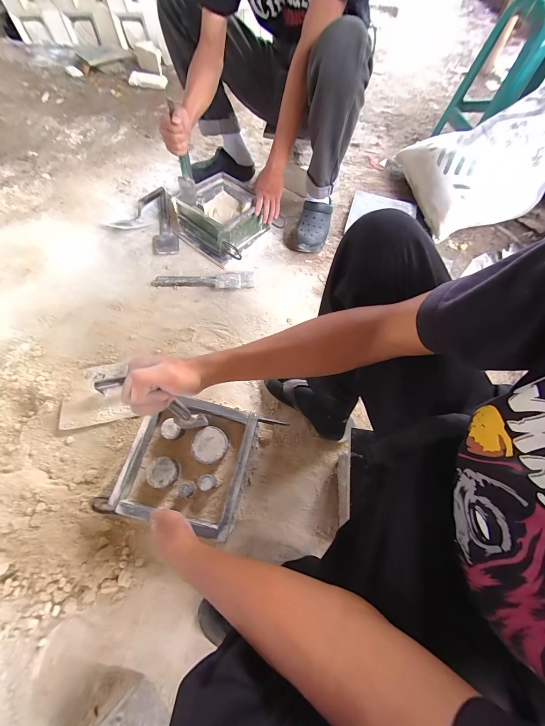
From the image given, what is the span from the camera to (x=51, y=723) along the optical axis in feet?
1.506

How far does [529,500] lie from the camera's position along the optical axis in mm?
219

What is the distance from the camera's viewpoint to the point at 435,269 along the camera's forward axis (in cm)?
35.1

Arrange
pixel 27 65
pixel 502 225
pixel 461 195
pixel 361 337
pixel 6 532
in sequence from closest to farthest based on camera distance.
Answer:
1. pixel 361 337
2. pixel 6 532
3. pixel 461 195
4. pixel 502 225
5. pixel 27 65

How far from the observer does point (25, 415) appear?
0.678 meters

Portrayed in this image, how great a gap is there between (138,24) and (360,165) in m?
1.337

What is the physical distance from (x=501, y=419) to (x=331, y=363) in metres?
0.178

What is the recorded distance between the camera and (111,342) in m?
0.771

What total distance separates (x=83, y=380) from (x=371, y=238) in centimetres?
76.2

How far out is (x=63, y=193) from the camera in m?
1.005

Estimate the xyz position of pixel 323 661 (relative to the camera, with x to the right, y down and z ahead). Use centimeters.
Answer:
(3.8, 22.3, 20.2)

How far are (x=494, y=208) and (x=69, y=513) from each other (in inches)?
64.16

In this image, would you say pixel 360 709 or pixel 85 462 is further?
pixel 85 462

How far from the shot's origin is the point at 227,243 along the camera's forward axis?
0.818 meters

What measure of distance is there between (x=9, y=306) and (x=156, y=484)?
0.728m

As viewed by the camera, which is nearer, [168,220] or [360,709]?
[360,709]

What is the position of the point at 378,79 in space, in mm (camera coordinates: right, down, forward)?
(599, -1598, 1523)

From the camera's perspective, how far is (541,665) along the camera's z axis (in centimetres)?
17.5

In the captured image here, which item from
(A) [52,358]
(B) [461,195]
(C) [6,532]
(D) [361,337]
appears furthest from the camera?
(B) [461,195]

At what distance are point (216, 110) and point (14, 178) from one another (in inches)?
32.83

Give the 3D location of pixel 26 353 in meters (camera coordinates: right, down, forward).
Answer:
(-0.671, -0.026, 0.739)

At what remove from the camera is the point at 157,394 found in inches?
12.54

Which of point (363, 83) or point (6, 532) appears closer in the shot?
point (6, 532)
